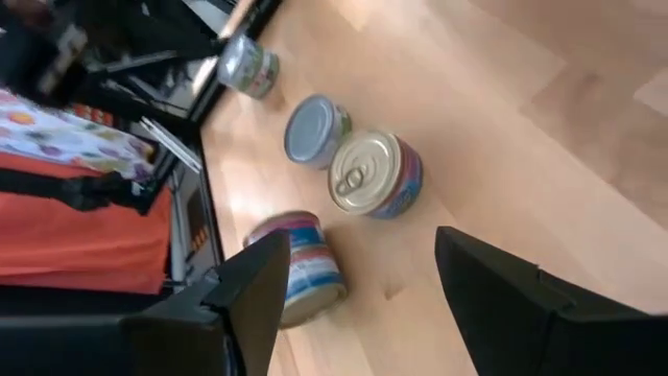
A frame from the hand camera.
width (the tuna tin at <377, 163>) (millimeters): 88
